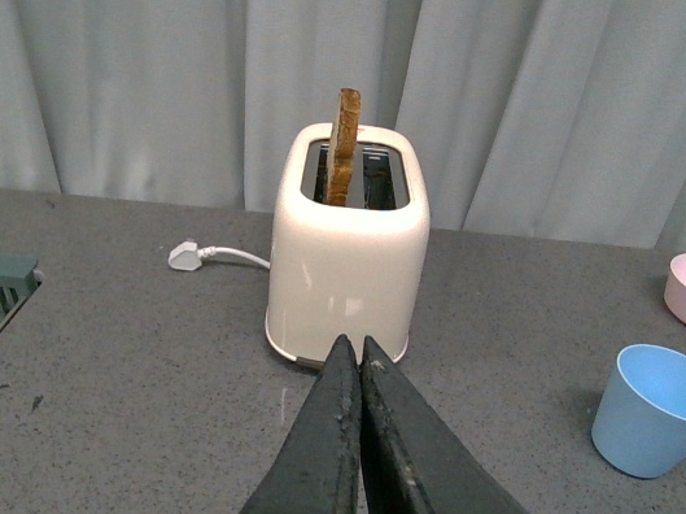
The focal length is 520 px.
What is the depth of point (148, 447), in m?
0.405
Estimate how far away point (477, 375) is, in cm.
49.1
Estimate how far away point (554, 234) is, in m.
0.715
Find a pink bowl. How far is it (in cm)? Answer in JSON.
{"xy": [682, 297], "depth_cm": 57.3}
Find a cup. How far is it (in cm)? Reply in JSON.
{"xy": [656, 413], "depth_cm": 36.4}
